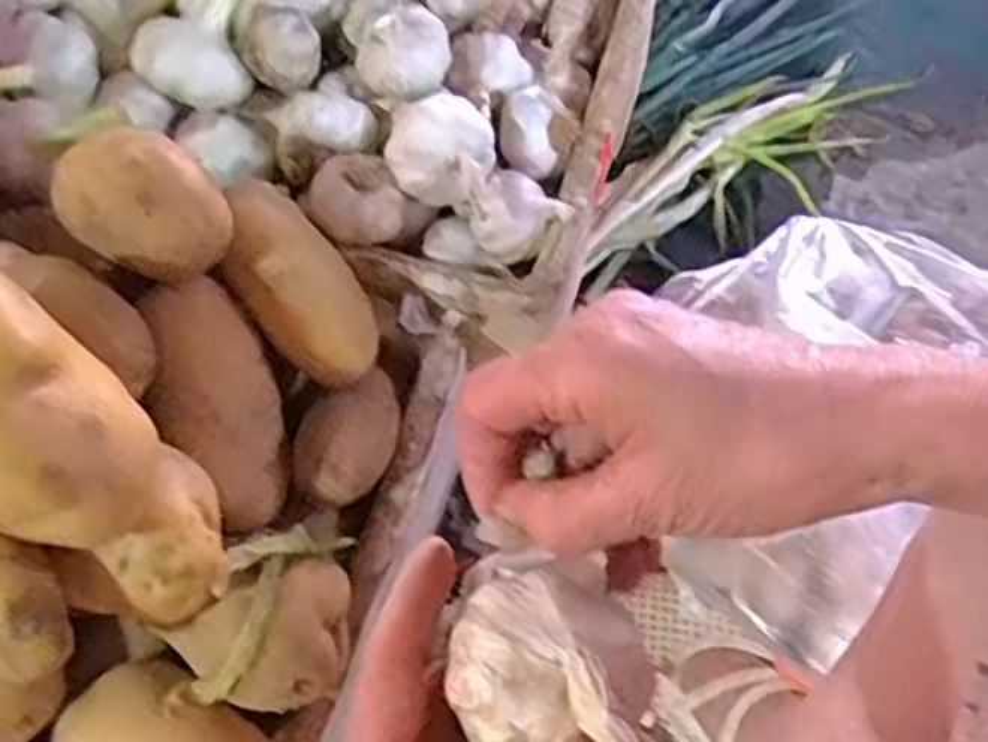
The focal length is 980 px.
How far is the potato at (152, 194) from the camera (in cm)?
45.7
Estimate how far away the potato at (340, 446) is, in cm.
51.8
